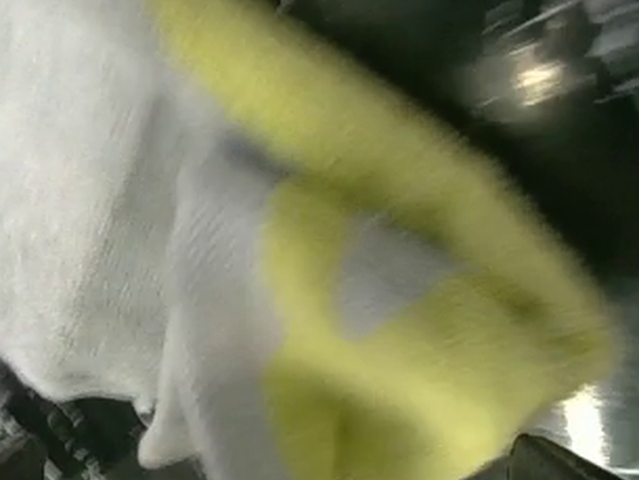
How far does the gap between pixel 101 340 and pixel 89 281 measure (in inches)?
0.68

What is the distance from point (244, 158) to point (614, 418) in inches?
3.50

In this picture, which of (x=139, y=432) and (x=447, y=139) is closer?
(x=447, y=139)

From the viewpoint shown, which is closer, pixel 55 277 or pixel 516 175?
pixel 516 175

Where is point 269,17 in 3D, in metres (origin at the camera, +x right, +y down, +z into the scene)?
(-0.009, -0.037, 0.144)

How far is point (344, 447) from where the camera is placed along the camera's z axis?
0.168 m

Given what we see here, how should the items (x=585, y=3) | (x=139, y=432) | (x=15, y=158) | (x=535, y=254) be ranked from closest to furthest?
(x=585, y=3), (x=535, y=254), (x=15, y=158), (x=139, y=432)

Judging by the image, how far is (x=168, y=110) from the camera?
164mm

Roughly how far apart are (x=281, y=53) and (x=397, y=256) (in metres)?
0.039

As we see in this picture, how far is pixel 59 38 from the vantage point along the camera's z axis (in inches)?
6.64

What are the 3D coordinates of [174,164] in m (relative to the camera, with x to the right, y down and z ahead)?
(-0.030, -0.015, 0.170)

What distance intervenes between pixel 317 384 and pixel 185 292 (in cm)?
3.1

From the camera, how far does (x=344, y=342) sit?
144 mm

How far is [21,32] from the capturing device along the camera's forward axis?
0.173 meters

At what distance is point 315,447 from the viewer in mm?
165

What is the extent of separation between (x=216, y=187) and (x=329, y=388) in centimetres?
4.3

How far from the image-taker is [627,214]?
0.135m

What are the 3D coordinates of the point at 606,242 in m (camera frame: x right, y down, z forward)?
(0.048, 0.001, 0.140)

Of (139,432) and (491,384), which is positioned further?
(139,432)

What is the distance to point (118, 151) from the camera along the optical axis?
0.177 metres

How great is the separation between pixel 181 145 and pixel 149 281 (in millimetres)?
40

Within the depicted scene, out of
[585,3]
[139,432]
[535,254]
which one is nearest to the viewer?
[585,3]

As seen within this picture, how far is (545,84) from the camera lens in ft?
0.423
